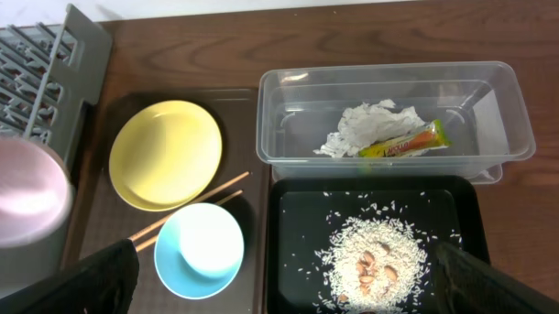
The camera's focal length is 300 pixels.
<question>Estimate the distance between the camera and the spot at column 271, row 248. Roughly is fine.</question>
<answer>roughly 41 centimeters</answer>
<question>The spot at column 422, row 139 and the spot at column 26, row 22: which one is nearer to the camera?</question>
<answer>the spot at column 422, row 139</answer>
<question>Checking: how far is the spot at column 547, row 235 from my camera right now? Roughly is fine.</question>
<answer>roughly 38 centimeters</answer>
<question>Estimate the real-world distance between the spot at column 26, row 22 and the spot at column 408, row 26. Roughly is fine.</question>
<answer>roughly 77 centimeters</answer>
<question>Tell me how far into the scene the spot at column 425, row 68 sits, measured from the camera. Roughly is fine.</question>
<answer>roughly 39 centimeters</answer>
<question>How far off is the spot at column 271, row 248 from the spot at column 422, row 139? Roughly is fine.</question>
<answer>roughly 27 centimeters</answer>
